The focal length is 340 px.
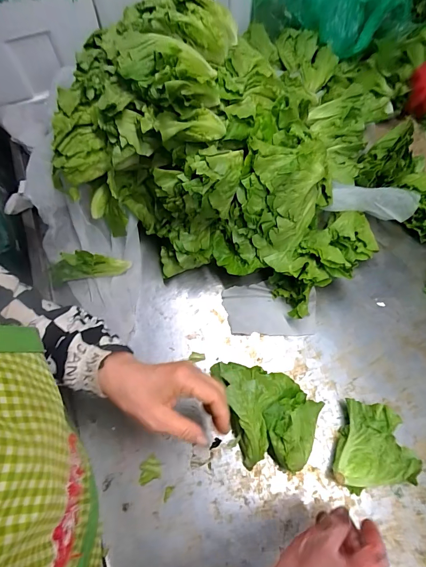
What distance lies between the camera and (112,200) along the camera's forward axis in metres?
0.515

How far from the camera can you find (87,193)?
595 millimetres

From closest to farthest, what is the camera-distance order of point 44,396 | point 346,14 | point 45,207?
point 44,396
point 45,207
point 346,14

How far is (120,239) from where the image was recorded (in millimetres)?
581

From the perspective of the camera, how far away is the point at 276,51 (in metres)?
0.738

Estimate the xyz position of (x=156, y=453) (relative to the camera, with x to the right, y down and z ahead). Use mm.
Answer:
(-77, 232, 460)

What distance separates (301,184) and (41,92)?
2.240ft

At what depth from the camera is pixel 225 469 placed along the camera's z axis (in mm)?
453

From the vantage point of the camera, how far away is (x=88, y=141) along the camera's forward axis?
20.12 inches

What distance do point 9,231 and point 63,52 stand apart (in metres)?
0.434

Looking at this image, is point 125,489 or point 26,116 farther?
point 26,116

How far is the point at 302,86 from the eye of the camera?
2.204 feet

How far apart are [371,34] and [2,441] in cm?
92.0

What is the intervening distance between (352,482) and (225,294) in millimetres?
309

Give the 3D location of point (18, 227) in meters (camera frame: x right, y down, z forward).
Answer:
(-0.499, -0.143, 0.865)

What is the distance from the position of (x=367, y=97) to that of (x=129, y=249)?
1.706ft

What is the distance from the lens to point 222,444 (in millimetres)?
465

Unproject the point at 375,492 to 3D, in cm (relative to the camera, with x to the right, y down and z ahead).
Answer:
(21.1, 27.2, 43.9)

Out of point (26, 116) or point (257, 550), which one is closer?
point (257, 550)

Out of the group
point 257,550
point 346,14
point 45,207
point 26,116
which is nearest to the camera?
point 257,550

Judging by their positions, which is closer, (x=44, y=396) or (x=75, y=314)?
(x=44, y=396)

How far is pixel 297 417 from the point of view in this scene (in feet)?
1.429

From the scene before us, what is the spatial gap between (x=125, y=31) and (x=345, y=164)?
41.8cm
